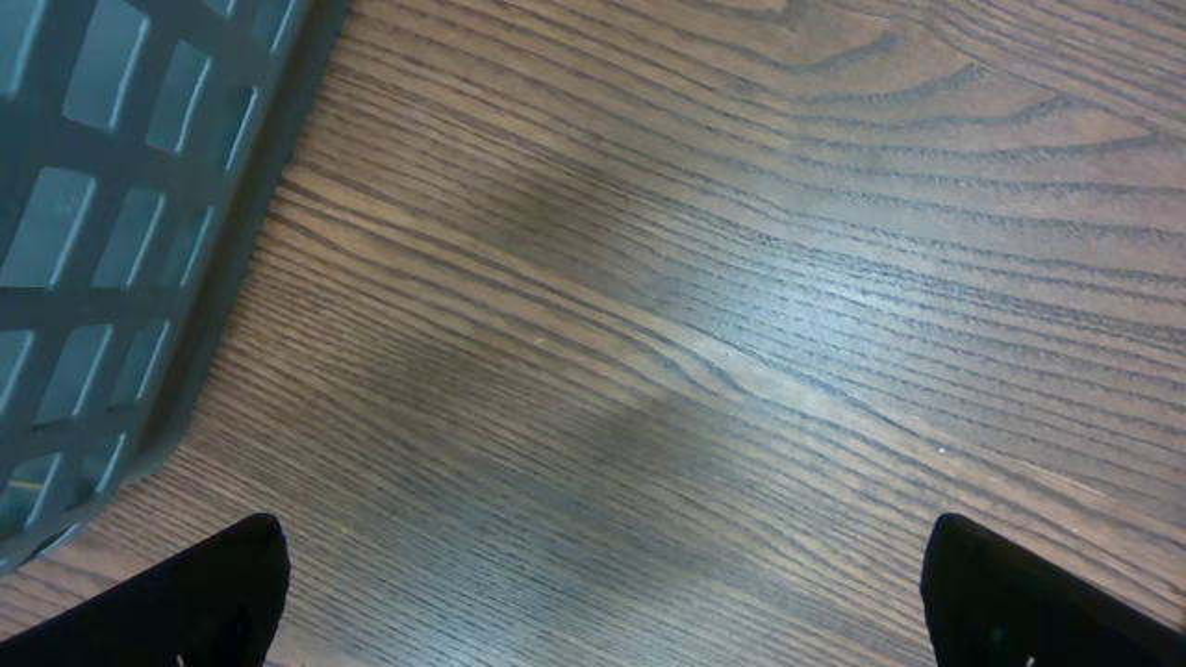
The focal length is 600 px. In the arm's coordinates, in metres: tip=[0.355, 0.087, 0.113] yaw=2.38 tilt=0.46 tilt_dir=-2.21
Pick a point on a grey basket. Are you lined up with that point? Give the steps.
Grey basket: at (158, 86)
Going straight down, the gripper lands at: (612, 429)
Error right in the picture: about -0.104 m
Error up in the picture: about 0.090 m
Picture right, in the arm's axes = (cos(yaw), sin(yaw)) = (cos(2.38), sin(2.38)) = (-0.724, 0.690)
Picture up, in the arm's axes = (-sin(yaw), cos(yaw)) = (-0.690, -0.724)
Move = error right * picture right + error up * picture up = -0.104 * (-0.724, 0.690) + 0.090 * (-0.690, -0.724) = (0.013, -0.137) m
New position = tip + move = (0.355, 0.087) + (0.013, -0.137) = (0.368, -0.050) m
Distance to move = sqrt(0.013^2 + (-0.137)^2) = 0.138 m
Lined up (within 0.02 m)? 0.138 >= 0.02, so no
